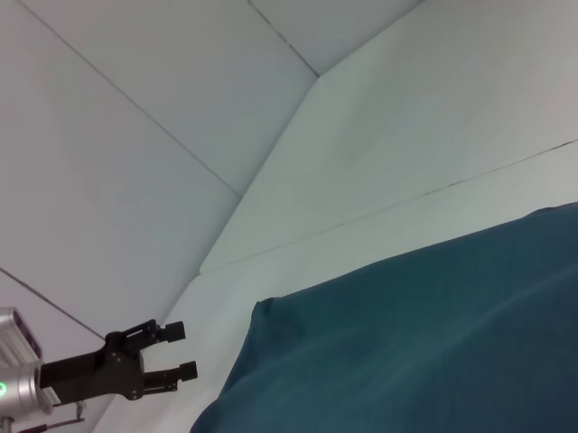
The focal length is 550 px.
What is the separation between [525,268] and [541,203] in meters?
0.085

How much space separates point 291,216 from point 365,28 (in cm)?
55.9

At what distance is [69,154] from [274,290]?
0.504 metres

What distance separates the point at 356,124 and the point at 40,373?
599 millimetres

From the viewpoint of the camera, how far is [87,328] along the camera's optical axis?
94.1 cm

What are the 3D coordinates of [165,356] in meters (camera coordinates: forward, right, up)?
(0.868, -0.202, -0.218)

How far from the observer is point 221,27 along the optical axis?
1.237 m

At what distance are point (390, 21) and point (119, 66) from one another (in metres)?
0.563

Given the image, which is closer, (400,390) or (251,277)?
(400,390)

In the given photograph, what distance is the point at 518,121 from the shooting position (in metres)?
0.554

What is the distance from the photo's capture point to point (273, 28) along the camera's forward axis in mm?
1311

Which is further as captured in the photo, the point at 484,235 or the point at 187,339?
the point at 187,339

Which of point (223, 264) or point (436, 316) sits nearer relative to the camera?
point (436, 316)

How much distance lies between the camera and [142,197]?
104.7 centimetres

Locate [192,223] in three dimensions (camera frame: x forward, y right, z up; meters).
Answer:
(1.096, -0.203, -0.008)

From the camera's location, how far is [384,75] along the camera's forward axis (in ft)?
3.216

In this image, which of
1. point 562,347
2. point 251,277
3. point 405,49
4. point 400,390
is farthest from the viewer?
point 405,49

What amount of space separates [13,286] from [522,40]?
824mm

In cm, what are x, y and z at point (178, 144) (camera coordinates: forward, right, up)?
(111.7, -23.6, 15.2)

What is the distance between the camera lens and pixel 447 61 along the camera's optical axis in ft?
2.626

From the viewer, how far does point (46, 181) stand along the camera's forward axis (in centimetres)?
95.2

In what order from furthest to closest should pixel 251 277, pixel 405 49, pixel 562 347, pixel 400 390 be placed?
pixel 405 49
pixel 251 277
pixel 400 390
pixel 562 347

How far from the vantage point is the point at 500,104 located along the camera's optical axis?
603 millimetres
